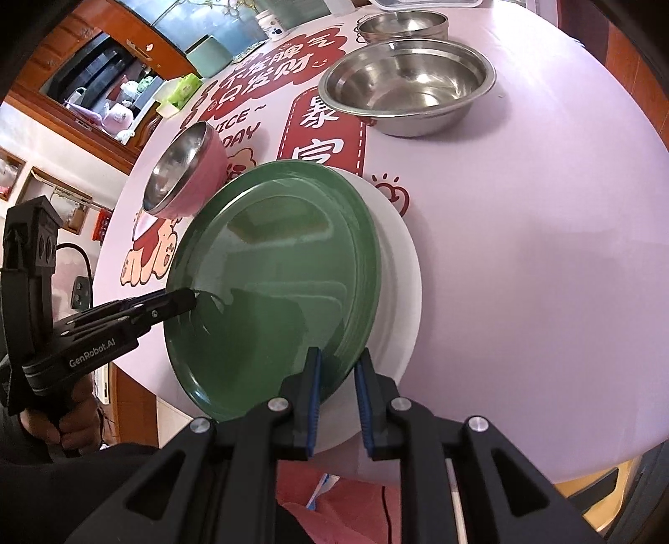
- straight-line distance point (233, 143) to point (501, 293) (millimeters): 347
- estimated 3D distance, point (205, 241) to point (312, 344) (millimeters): 131
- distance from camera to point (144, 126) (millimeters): 1026
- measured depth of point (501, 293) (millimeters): 133
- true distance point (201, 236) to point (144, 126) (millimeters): 1693
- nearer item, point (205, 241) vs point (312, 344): point (312, 344)
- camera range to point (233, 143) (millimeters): 286
